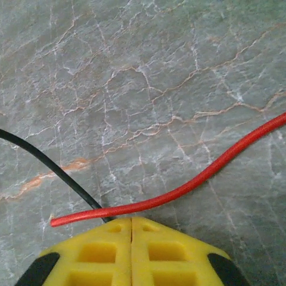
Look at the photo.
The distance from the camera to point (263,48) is 8.1 centimeters.
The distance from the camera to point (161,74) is 9.7 centimeters.
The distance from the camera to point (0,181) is 13.3 centimeters.
